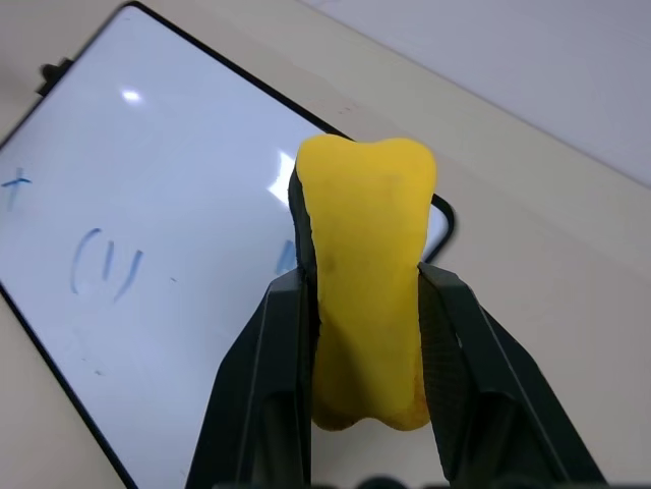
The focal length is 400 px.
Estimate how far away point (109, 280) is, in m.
0.243
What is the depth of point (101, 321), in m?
0.238
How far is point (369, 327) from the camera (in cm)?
8.8
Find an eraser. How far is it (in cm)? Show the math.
Position in the image: (367, 275)
Edge pixels: (362, 418), (366, 143)
Size in the image = sqrt((366 - 362)^2 + (418 - 143)^2) = 275 px
True size: about 6.6 cm
Distance from the camera = focal length * true size / size in the image = 400 * 6.6 / 275 = 9.6 cm
